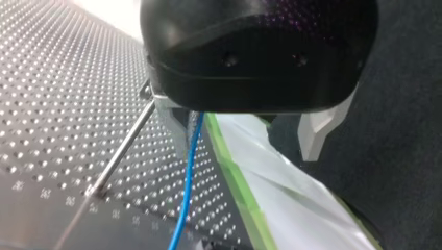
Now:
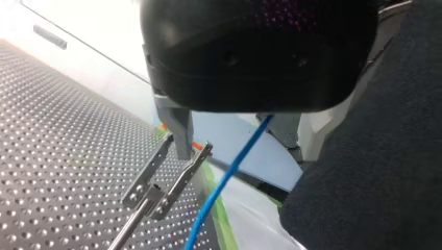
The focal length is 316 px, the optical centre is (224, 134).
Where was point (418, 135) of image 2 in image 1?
[400, 57]
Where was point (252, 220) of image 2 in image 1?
[243, 135]
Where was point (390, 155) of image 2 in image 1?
[373, 77]
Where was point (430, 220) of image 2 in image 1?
[401, 135]
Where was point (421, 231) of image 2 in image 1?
[393, 145]
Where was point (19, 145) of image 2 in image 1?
[30, 58]
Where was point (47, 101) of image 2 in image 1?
[45, 19]
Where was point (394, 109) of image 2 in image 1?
[381, 32]
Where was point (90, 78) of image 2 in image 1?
out of view
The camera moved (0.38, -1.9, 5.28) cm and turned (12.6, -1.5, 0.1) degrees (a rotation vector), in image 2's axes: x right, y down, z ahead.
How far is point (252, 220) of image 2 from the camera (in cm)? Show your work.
Match in image 1: (243, 135)
Lens distortion: small
Corrected for the turn = (243, 135) rotated by (-12.6, 1.5, -0.1) degrees = (252, 206)
Shift in y = 206 - 220 = -14 px
Pixels from centre = 206 - 134 = 72 px
Depth = (focal length · move down - pixels from centre · move ahead) / shift = (316 · (-1.9) - 72 · 5.28) / (-14) = (-600.4 - 380.16) / (-14) = -980.56 / (-14) = 70.0 cm
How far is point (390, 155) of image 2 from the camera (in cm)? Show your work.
Match in image 1: (373, 77)
Lens distortion: small
Corrected for the turn = (373, 77) rotated by (-12.6, 1.5, -0.1) degrees = (381, 147)
Shift in x = 381 - 390 = -9 px, too small to triangulate
Estimated depth ≈ 76.6 cm
